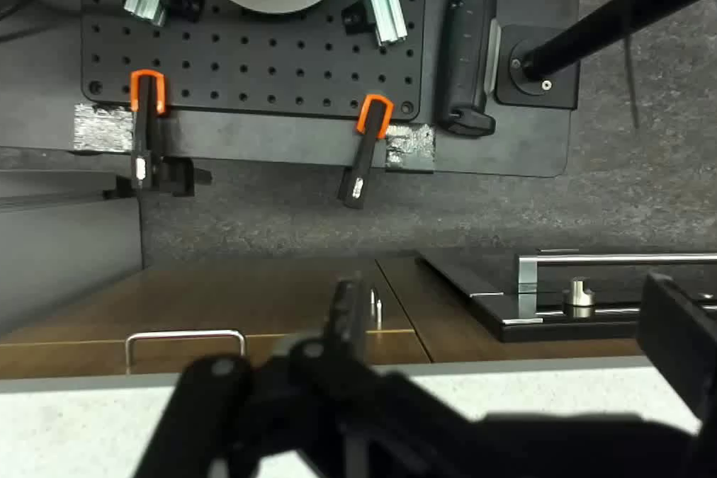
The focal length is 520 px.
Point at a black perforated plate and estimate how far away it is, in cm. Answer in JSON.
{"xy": [244, 61], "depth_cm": 48.7}
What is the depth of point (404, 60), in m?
0.504
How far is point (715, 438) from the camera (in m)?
0.081
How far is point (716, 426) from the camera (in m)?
0.085
